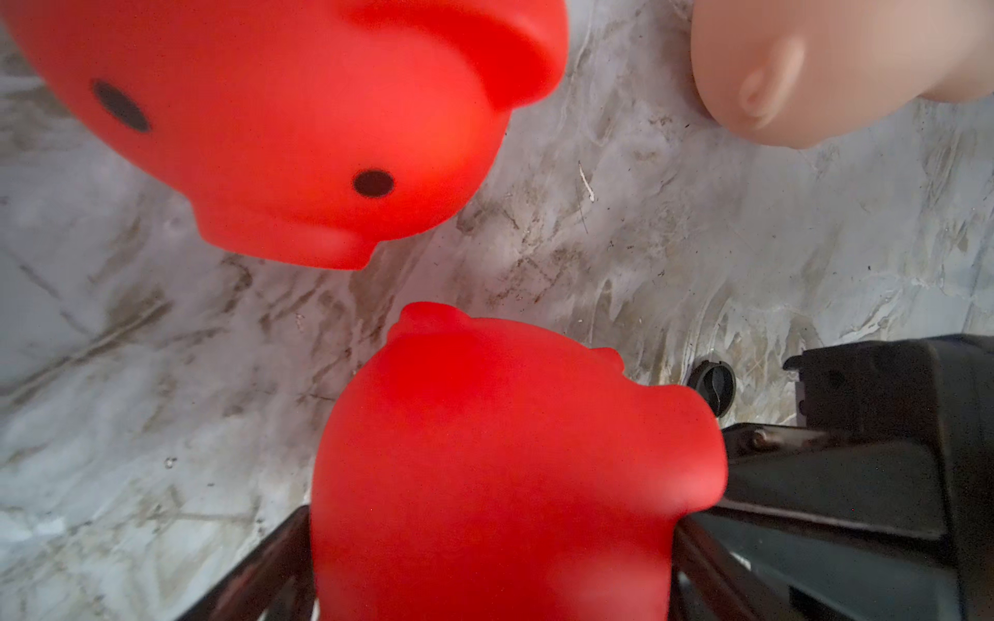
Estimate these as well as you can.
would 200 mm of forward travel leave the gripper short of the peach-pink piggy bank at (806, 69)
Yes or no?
no

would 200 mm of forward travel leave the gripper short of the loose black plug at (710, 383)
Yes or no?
no

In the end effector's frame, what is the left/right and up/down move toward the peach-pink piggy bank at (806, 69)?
119 mm to the right, 108 mm up

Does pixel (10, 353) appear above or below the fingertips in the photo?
above

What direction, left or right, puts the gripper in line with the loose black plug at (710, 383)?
right

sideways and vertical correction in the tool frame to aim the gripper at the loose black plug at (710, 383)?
135 mm to the right, 40 mm down

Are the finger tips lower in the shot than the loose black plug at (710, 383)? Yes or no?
yes

